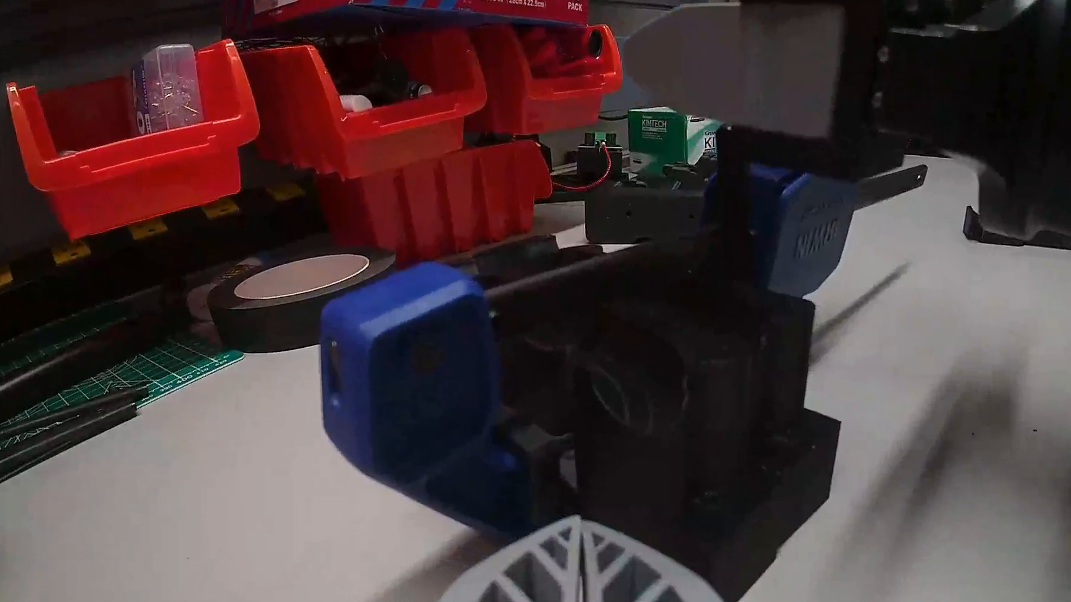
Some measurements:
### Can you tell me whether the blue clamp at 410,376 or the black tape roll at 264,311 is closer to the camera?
The blue clamp

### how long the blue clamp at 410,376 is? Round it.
5 cm

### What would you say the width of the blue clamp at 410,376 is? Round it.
3 cm

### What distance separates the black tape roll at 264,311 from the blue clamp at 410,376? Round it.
22 cm

